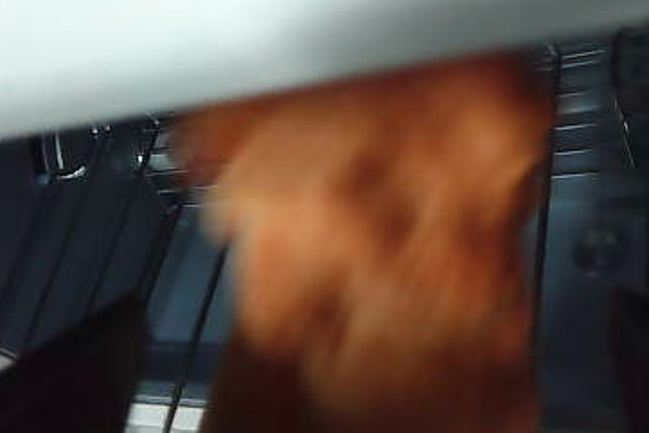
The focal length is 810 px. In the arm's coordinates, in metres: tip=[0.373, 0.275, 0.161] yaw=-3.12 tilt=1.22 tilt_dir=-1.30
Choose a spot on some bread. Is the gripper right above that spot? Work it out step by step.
Bread: at (378, 232)
Where the gripper would land: (382, 317)
Offset right in the image ≈ 0.017 m
Offset up in the image ≈ -0.007 m (measured parallel to the ground, though from here the point appears above the landing spot)
Image right, in the arm's axes = (cos(yaw), sin(yaw)) = (cos(-3.12), sin(-3.12)) = (-1.000, -0.022)
Image up, in the arm's axes = (-sin(yaw), cos(yaw)) = (0.022, -1.000)
Move = offset right × image right + offset up × image up = 0.017 × (-1.000, -0.022) + (-0.007) × (0.022, -1.000) = (-0.017, 0.007) m
Goal = tip + move = (0.373, 0.275) + (-0.017, 0.007) = (0.356, 0.282) m
Length of the move = √((-0.017)² + 0.007²) = 0.018 m
Lined up (within 0.02 m)? 0.018 < 0.02, so yes
